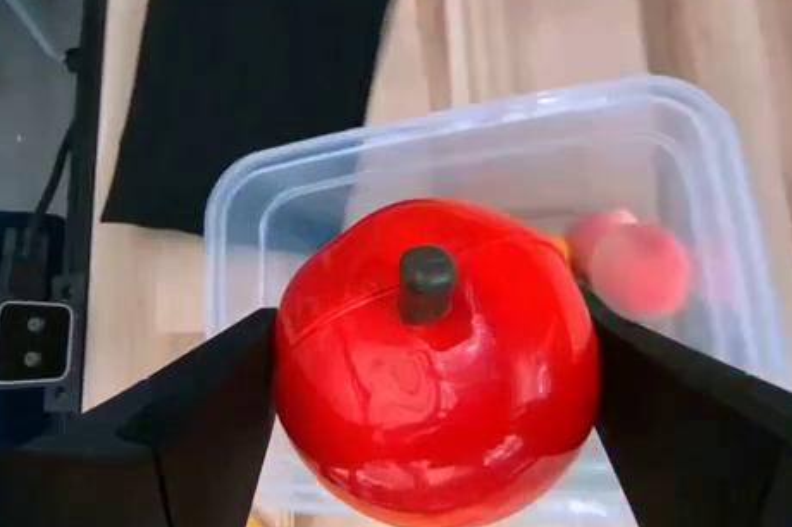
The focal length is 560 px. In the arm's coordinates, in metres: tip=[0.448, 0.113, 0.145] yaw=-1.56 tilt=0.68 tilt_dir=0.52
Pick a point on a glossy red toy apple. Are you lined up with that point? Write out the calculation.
Glossy red toy apple: at (433, 355)
Going straight down, the gripper lands at: (435, 331)
Gap right in the image ≈ 0.008 m
Gap up in the image ≈ -0.005 m
Image right, in the arm's axes = (cos(yaw), sin(yaw)) = (cos(-1.56), sin(-1.56)) = (0.011, -1.000)
Image up, in the arm's axes = (-sin(yaw), cos(yaw)) = (1.000, 0.011)
Move = gap right * image right + gap up * image up = 0.008 * (0.011, -1.000) + (-0.005) * (1.000, 0.011) = (-0.005, -0.008) m
New position = tip + move = (0.448, 0.113) + (-0.005, -0.008) = (0.443, 0.105) m
Distance to move = sqrt((-0.005)^2 + (-0.008)^2) = 0.009 m
Lined up (within 0.02 m)? 0.009 < 0.02, so yes
